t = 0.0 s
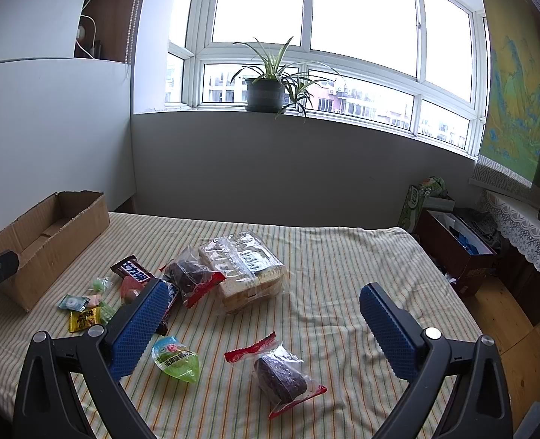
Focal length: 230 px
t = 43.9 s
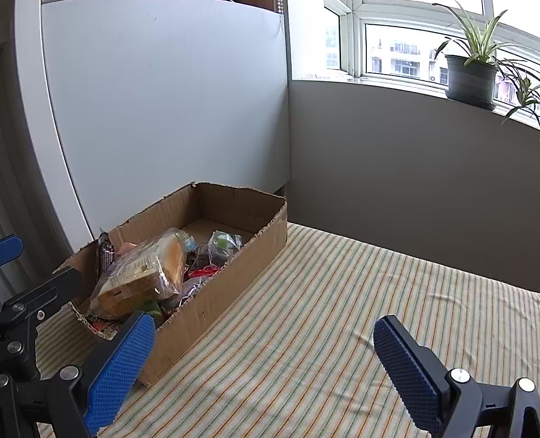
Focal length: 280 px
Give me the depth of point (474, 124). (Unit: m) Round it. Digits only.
0.51
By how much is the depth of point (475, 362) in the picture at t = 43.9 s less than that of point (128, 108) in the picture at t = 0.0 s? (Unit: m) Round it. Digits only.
0.47
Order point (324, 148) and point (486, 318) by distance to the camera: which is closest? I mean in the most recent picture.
point (486, 318)
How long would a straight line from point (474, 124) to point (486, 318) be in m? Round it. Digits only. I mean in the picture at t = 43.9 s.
0.51
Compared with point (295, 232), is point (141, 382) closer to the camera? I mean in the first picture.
yes
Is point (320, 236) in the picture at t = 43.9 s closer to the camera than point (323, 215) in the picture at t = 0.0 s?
yes
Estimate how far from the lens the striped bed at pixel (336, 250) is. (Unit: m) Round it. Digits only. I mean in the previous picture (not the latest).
0.37
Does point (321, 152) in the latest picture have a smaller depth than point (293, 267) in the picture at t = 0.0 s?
no
